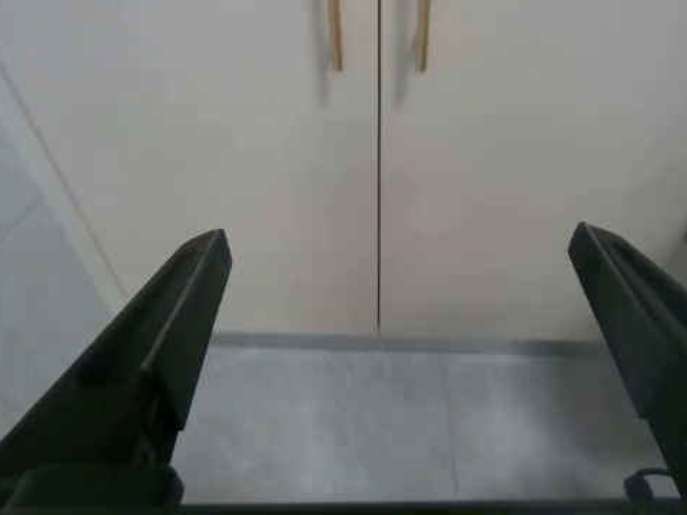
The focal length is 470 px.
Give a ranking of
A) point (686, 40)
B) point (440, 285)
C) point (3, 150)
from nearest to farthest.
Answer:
point (686, 40) → point (3, 150) → point (440, 285)

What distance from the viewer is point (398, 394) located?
883mm

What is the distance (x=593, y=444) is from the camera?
787 mm

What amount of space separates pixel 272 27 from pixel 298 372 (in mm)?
649

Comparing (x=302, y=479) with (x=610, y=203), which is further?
(x=302, y=479)

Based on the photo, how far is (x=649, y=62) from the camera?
464mm

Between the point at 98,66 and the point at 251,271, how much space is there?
33.6 cm

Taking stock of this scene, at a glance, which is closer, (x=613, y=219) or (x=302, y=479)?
(x=613, y=219)

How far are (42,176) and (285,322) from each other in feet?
1.356

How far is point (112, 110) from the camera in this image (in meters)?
0.547

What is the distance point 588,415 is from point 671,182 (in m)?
0.466

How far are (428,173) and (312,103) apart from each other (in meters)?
0.166

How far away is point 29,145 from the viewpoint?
58.8 centimetres

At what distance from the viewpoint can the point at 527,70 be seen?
0.481 metres

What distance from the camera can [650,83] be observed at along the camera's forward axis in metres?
0.479

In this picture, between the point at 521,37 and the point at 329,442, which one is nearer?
the point at 521,37

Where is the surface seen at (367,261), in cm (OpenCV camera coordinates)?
(3.7, 0.5, 70.1)

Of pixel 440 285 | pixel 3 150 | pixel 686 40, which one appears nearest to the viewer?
pixel 686 40

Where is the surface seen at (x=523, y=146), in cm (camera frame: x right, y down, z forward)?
(21.4, -13.2, 54.4)

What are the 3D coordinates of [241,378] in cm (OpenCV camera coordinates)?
(-19.9, 23.7, 92.6)

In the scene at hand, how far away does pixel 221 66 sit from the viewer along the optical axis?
0.501m

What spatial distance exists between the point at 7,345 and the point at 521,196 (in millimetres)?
674

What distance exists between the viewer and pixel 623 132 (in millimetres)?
521
